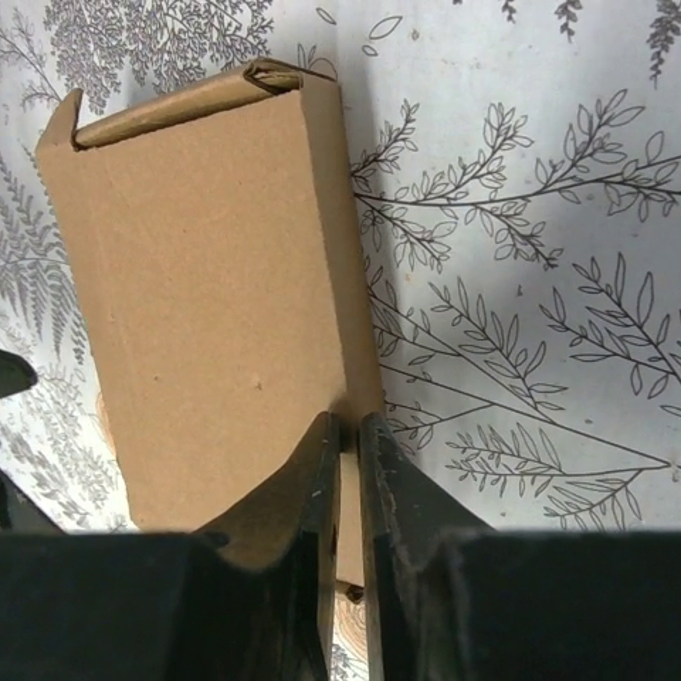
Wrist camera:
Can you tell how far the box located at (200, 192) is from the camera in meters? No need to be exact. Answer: 0.15 metres.
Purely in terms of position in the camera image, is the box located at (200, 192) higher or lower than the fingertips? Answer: Higher.
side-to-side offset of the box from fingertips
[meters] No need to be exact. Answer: 0.04 metres left.
